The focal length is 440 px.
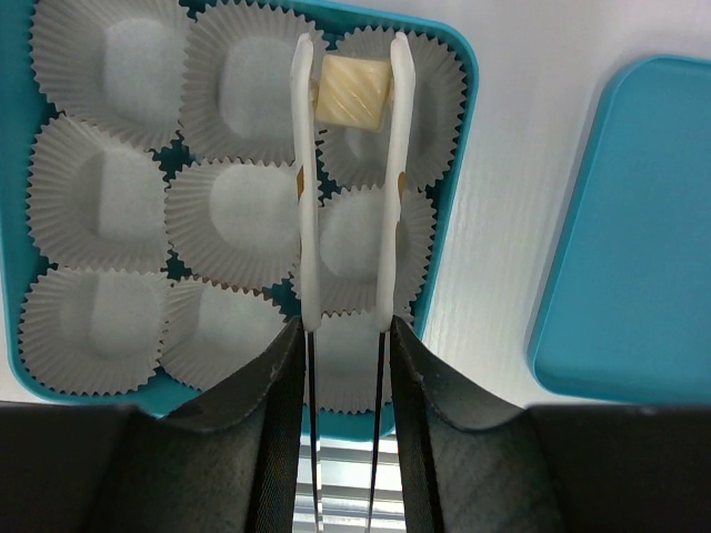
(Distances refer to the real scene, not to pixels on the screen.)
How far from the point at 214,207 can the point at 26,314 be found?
100mm

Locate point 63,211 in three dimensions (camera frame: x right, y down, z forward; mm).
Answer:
(-140, -27, 208)

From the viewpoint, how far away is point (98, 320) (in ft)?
0.770

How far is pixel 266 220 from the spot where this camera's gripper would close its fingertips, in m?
0.080

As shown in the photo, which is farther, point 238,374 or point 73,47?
point 73,47

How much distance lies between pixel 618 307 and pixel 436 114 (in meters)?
0.156

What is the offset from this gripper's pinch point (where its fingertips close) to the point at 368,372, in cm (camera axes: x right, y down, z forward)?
(1.0, 3.4, 7.8)

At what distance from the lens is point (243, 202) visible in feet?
0.660

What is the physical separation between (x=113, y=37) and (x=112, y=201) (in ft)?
0.257

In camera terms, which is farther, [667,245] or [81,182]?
[667,245]

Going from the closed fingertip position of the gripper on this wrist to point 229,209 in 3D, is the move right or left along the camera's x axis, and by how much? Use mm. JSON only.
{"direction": "left", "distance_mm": 56}

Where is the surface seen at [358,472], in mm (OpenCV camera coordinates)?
(3, 134, 282)

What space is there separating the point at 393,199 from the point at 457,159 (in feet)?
0.193

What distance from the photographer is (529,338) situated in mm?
255

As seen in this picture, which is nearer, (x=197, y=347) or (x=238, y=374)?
(x=238, y=374)

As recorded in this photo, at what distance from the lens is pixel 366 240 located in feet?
0.674

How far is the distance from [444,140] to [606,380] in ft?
0.600

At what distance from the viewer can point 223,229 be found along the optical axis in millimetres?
205

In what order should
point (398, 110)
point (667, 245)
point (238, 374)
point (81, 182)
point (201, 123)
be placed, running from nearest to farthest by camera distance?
point (238, 374)
point (398, 110)
point (201, 123)
point (81, 182)
point (667, 245)

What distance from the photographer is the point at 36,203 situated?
19.2cm

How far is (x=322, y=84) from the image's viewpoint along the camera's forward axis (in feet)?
0.451

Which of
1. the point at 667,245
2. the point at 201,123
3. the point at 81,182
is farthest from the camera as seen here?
the point at 667,245

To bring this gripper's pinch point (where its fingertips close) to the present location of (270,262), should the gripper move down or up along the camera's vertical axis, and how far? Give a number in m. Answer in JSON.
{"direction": "up", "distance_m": 0.023}

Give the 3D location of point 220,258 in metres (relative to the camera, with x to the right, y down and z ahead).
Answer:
(-0.064, -0.005, 0.209)

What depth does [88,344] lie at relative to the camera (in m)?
0.233

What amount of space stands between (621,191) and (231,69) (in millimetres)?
205

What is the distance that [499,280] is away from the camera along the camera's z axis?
0.244 meters
